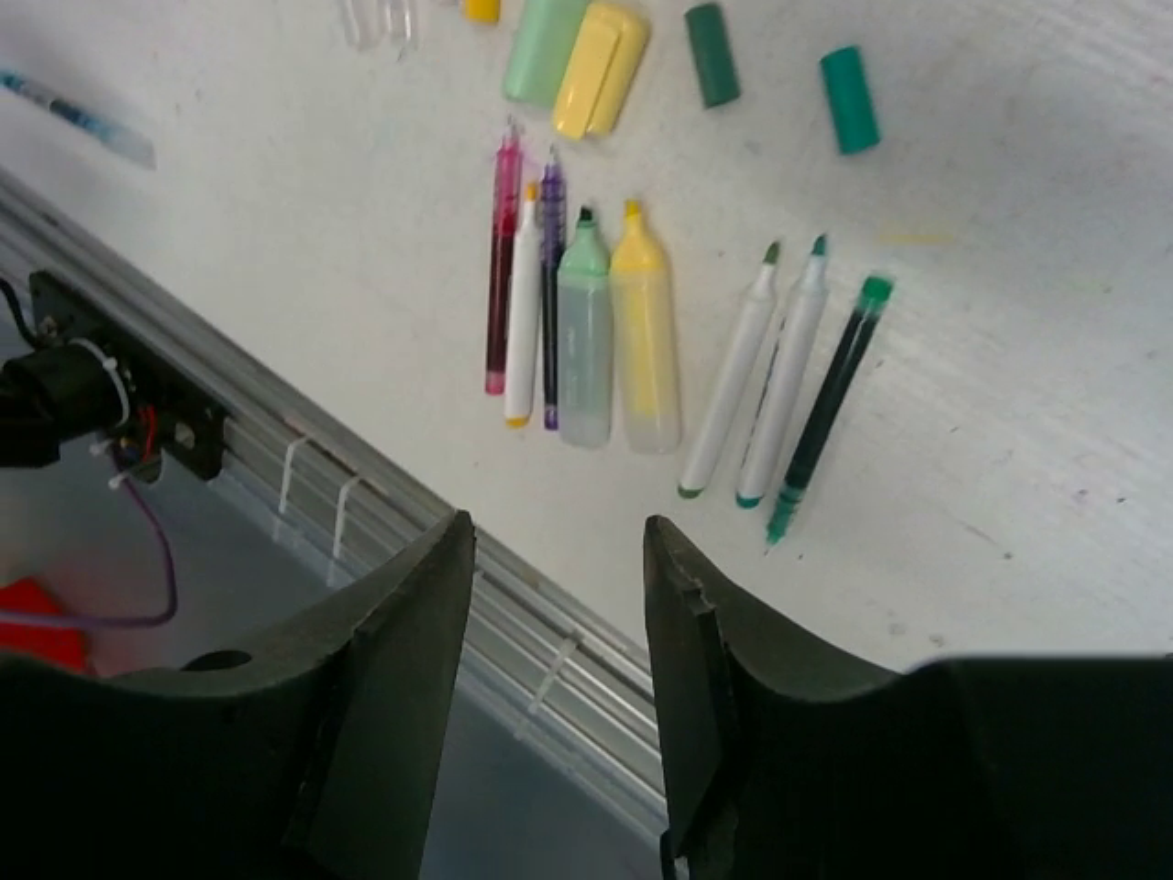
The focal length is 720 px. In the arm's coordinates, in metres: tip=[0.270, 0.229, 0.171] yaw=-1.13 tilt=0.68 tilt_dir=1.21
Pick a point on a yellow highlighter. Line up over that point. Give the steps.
Yellow highlighter: pixel (642, 330)
Where the gripper would land: (767, 355)
Error right in the image ~ -0.049 m
Error up in the image ~ 0.004 m
Image right, in the arm's axes = (cos(yaw), sin(yaw)) = (cos(-1.13), sin(-1.13)) = (0.427, -0.904)
Image up, in the arm's axes = (-sin(yaw), cos(yaw)) = (0.904, 0.427)
Move = error right * image right + error up * image up = -0.049 * (0.427, -0.904) + 0.004 * (0.904, 0.427) = (-0.017, 0.046) m
Target = tip + move = (0.270, 0.229) + (-0.017, 0.046) = (0.253, 0.275) m
Distance to move = sqrt((-0.017)**2 + 0.046**2) = 0.049 m
Lined up to begin with (within 0.02 m)? 0.049 >= 0.02, so no
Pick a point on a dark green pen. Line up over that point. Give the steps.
Dark green pen: pixel (829, 406)
Where the gripper would land: (767, 355)
Error right in the image ~ 0.025 m
Error up in the image ~ -0.016 m
Image right, in the arm's axes = (cos(yaw), sin(yaw)) = (cos(-1.13), sin(-1.13)) = (0.427, -0.904)
Image up, in the arm's axes = (-sin(yaw), cos(yaw)) = (0.904, 0.427)
Move = error right * image right + error up * image up = 0.025 * (0.427, -0.904) + (-0.016) * (0.904, 0.427) = (-0.004, -0.029) m
Target = tip + move = (0.270, 0.229) + (-0.004, -0.029) = (0.266, 0.200) m
Distance to move = sqrt((-0.004)**2 + (-0.029)**2) = 0.029 m
Lined up to begin with (within 0.02 m)? 0.029 >= 0.02, so no
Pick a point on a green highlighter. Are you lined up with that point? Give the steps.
Green highlighter: pixel (583, 330)
Where the gripper would land: (767, 355)
Error right in the image ~ -0.076 m
Error up in the image ~ 0.000 m
Image right, in the arm's axes = (cos(yaw), sin(yaw)) = (cos(-1.13), sin(-1.13)) = (0.427, -0.904)
Image up, in the arm's axes = (-sin(yaw), cos(yaw)) = (0.904, 0.427)
Move = error right * image right + error up * image up = -0.076 * (0.427, -0.904) + 0.000 * (0.904, 0.427) = (-0.032, 0.069) m
Target = tip + move = (0.270, 0.229) + (-0.032, 0.069) = (0.238, 0.298) m
Distance to move = sqrt((-0.032)**2 + 0.069**2) = 0.076 m
Lined up (within 0.02 m)? 0.076 >= 0.02, so no
